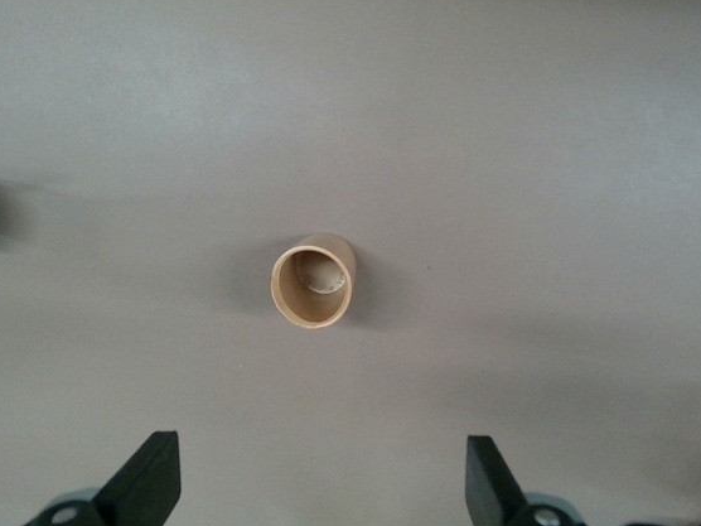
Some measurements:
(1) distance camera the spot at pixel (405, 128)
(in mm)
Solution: 569 mm
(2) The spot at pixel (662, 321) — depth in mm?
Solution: 599 mm
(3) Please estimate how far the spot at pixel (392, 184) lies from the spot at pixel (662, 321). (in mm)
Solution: 380 mm
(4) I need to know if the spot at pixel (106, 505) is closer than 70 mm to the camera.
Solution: no
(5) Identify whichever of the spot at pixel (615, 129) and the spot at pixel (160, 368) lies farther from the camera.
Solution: the spot at pixel (160, 368)
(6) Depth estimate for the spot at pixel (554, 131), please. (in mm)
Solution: 561 mm
